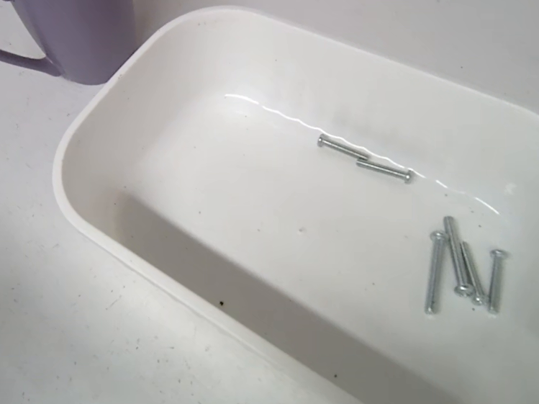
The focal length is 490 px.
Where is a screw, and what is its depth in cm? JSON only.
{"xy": [499, 254], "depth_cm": 25.8}
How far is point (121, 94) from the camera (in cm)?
28.5
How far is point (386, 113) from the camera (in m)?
0.290
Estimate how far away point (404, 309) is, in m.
0.254
